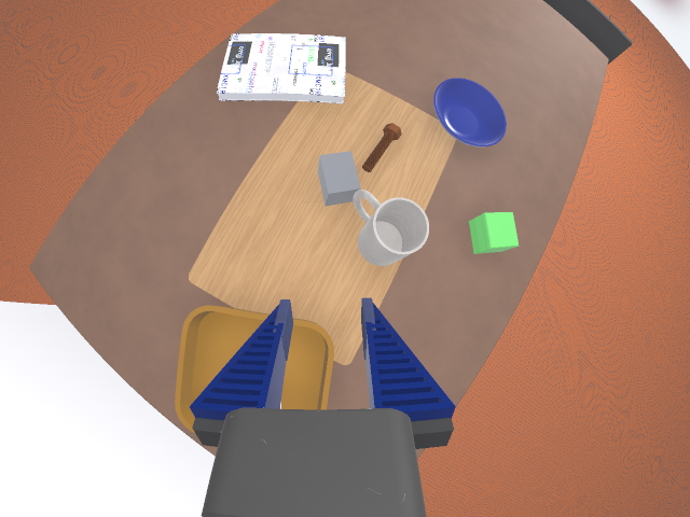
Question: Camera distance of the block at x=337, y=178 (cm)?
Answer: 43.2 cm.

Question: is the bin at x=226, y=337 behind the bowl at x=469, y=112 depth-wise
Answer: no

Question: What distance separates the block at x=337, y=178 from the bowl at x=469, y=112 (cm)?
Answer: Just about 29.8 cm.

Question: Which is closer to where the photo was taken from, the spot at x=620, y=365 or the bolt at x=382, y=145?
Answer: The bolt at x=382, y=145, it seems.

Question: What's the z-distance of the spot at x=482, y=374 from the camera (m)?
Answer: That's 1.157 m.

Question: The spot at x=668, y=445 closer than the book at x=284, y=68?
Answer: no

